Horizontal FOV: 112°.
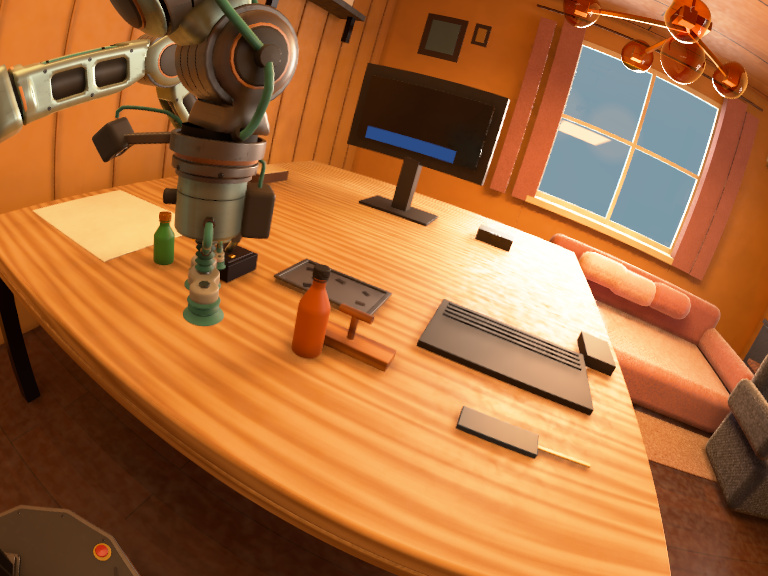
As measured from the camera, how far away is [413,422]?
2.133 feet

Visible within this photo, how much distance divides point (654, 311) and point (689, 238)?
1.185 m

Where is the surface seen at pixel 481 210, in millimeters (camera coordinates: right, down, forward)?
(1035, -822, 4029)

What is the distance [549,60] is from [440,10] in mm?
1265

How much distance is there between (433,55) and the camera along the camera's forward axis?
3632mm

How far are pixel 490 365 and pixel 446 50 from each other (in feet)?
12.563

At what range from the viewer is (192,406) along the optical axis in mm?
541

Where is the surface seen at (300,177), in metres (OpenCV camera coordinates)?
(-0.474, -0.628, 2.139)

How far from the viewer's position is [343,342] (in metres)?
0.773

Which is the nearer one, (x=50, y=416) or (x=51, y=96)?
(x=51, y=96)

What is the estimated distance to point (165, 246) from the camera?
865 mm

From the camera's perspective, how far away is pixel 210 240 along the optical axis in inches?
9.64

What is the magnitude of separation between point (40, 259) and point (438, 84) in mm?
1718

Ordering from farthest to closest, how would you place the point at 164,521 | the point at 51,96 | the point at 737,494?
1. the point at 737,494
2. the point at 164,521
3. the point at 51,96

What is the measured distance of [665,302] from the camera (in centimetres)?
252.0

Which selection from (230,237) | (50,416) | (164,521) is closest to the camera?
(230,237)

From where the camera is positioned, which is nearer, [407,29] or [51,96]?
[51,96]

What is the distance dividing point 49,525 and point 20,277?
1.982 feet

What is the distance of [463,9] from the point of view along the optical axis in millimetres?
3346

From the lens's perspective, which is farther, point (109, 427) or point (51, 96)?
point (109, 427)

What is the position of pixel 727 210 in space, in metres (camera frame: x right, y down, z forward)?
(3.512, -0.792, 2.879)

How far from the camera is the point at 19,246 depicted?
0.741 m

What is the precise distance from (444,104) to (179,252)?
1.335 m
